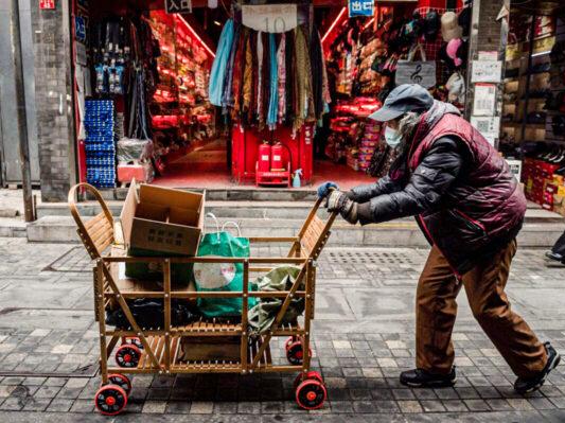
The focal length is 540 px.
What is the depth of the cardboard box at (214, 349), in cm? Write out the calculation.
Endpoints: (181, 349), (240, 349)
Physical size ≈ 38.1 cm
Size in the image = 240 - 181 = 59 px
Distance from the camera = focal length · physical size / size in the image = 540 · 38.1 / 59 = 348.7 cm
